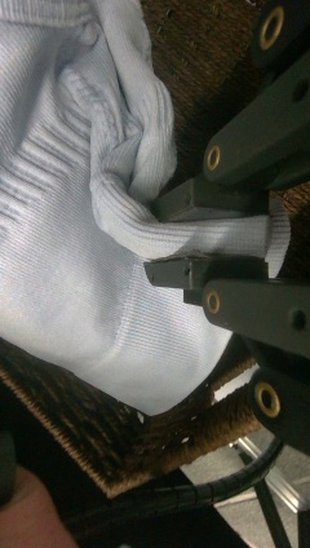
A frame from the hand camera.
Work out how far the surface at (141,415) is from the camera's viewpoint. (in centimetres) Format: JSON {"estimate_cm": 22.7}
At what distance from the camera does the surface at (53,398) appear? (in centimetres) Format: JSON {"estimate_cm": 20.3}
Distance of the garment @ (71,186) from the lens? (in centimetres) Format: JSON {"estimate_cm": 9.8}
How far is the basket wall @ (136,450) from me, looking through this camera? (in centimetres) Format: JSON {"estimate_cm": 19.7}
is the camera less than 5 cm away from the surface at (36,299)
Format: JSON {"estimate": false}
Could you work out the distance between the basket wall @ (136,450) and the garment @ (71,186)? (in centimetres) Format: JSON {"estimate_cm": 18.5}
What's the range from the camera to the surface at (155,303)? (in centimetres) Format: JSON {"estimate_cm": 12.6}
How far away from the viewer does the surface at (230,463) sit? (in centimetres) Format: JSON {"estimate_cm": 108.9}
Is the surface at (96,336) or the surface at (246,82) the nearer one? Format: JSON {"estimate": "surface at (96,336)"}
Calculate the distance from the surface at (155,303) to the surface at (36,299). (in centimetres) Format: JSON {"estimate_cm": 5.2}
